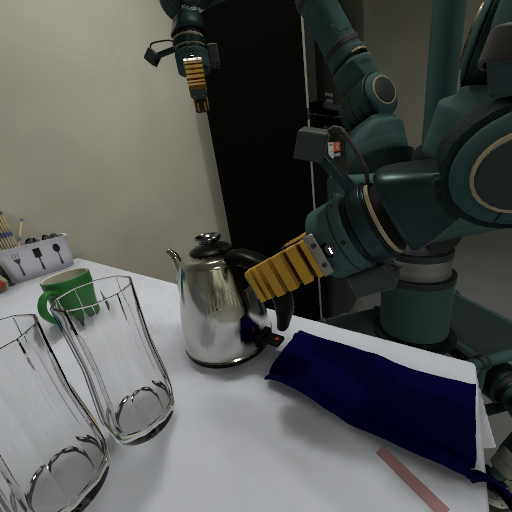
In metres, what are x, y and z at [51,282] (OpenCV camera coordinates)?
(-0.407, 0.053, 0.491)

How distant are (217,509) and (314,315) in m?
1.270

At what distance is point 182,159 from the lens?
4.502 ft

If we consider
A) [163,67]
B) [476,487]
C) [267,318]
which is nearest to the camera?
[476,487]

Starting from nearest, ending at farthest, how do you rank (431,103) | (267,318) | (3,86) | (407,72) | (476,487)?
(476,487), (267,318), (431,103), (3,86), (407,72)

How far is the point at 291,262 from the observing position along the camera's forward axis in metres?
0.215

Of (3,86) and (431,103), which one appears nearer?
(431,103)

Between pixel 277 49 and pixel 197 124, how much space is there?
0.601 meters

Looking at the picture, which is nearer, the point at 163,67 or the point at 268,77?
the point at 268,77

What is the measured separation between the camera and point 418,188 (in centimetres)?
15.8

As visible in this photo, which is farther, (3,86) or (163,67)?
(163,67)

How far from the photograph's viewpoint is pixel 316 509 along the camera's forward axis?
180 mm

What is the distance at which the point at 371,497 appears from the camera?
0.183m

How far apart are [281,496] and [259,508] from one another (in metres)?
0.018

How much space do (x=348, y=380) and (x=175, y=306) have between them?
1.155ft

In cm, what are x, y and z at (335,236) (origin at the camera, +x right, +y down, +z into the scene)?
(6.4, -1.6, 19.8)

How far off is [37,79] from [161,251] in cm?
79.5

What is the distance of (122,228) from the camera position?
1.150 metres

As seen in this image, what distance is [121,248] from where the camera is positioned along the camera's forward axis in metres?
1.155

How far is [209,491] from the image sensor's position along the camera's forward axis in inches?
7.90

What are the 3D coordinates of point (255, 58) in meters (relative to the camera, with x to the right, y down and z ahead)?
(-0.002, -0.866, 1.083)

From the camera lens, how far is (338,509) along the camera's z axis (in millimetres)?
179

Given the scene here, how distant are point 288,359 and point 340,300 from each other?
1210mm
